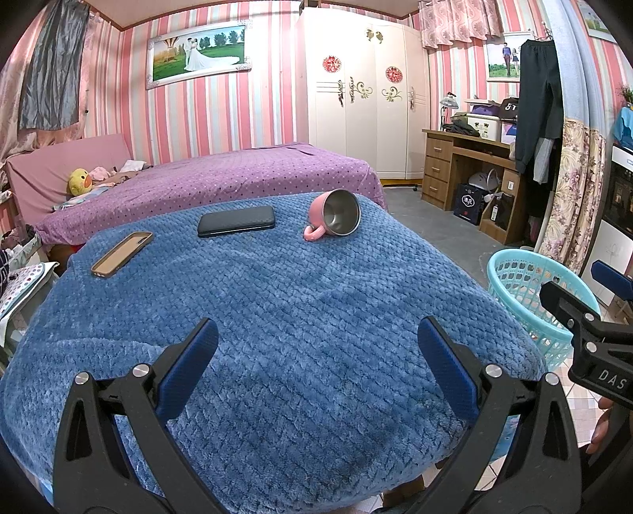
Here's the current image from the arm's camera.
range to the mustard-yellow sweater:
no mustard-yellow sweater visible
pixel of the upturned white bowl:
no upturned white bowl in view
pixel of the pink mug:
(x=336, y=216)
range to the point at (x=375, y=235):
0.397 m
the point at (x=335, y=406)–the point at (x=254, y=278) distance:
0.199 m
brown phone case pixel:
(x=123, y=254)
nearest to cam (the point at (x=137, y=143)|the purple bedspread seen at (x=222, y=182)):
the purple bedspread seen at (x=222, y=182)
